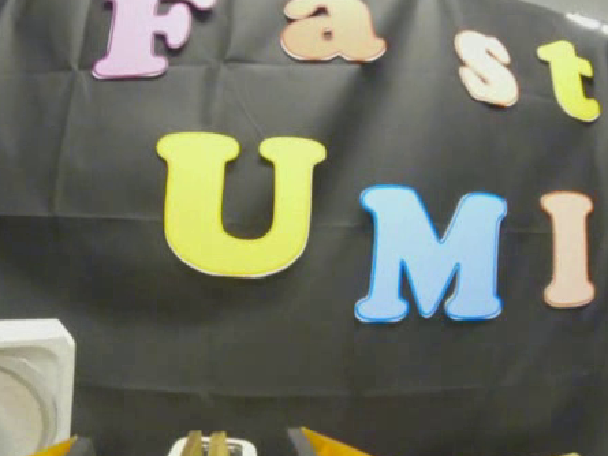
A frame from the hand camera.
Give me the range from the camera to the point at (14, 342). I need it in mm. 300 mm
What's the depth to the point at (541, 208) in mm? 977 mm
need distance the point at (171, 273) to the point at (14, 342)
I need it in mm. 547 mm
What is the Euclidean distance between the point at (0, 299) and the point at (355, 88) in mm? 972 mm
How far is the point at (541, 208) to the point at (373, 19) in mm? 655 mm
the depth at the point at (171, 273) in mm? 847 mm
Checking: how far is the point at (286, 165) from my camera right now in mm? 902 mm
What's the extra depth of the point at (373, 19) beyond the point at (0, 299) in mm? 199 mm
